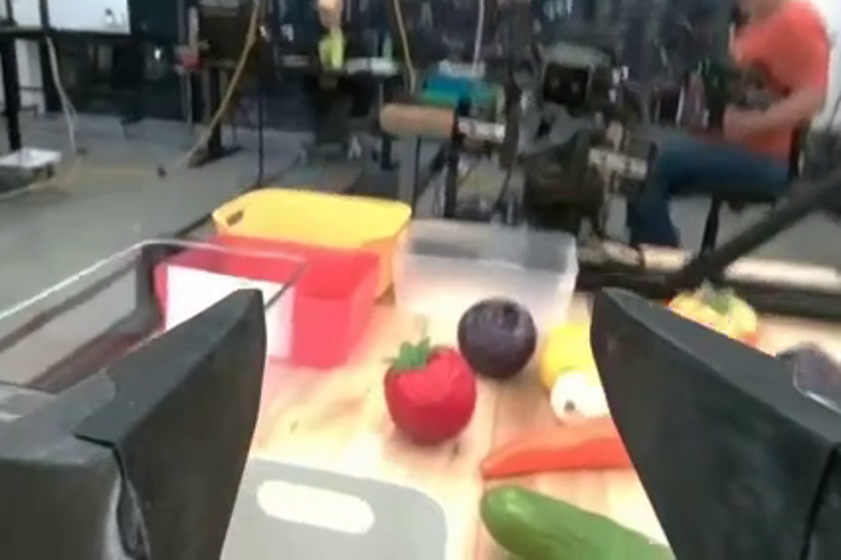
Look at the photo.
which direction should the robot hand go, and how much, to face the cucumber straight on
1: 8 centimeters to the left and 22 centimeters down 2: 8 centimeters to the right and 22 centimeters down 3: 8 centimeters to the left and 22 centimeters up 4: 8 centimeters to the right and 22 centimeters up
2
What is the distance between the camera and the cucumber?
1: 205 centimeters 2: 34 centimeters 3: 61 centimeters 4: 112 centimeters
2
